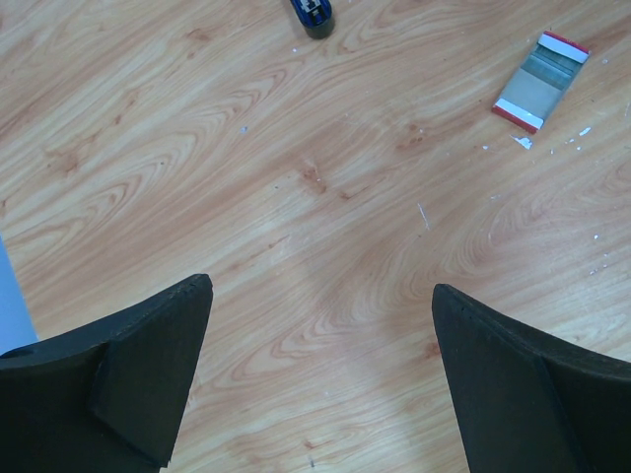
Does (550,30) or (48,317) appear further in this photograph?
(48,317)

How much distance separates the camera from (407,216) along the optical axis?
0.310 m

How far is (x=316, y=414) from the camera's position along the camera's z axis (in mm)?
316

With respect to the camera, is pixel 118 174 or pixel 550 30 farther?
pixel 118 174

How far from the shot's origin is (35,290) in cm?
38.8

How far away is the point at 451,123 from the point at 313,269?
16.3cm

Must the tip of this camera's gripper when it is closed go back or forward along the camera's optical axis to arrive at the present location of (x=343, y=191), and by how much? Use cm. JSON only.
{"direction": "forward", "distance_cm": 17.4}

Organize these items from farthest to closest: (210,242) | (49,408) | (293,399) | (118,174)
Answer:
(118,174) → (210,242) → (293,399) → (49,408)

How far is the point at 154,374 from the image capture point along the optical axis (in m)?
0.102

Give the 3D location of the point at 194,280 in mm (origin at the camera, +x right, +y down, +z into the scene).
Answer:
(-46, 15, 139)

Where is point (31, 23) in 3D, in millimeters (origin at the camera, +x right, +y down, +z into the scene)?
(-311, -232, 408)

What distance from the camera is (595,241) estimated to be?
27.8cm

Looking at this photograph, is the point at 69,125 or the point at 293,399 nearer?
the point at 293,399

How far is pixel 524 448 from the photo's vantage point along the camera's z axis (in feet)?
0.263

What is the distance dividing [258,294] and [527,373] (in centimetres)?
27.4

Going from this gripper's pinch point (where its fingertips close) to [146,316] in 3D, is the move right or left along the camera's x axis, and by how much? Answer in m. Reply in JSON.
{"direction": "left", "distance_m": 0.045}

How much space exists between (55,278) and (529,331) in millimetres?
431

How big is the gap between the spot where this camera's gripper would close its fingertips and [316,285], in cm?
17.5

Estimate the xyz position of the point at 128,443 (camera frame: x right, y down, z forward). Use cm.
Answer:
(-4.5, 4.8, 8.9)

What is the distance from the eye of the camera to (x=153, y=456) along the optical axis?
0.103 m

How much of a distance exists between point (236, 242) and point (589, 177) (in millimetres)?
284

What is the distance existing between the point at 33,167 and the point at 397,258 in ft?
1.261

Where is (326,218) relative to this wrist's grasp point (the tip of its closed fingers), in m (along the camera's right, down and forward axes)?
(0.005, -0.037, 0.175)

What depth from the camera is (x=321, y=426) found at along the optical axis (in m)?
0.315

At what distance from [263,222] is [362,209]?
3.41 inches

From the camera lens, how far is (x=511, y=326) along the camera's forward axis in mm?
98

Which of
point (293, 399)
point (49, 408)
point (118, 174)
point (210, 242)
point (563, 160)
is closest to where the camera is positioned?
point (49, 408)
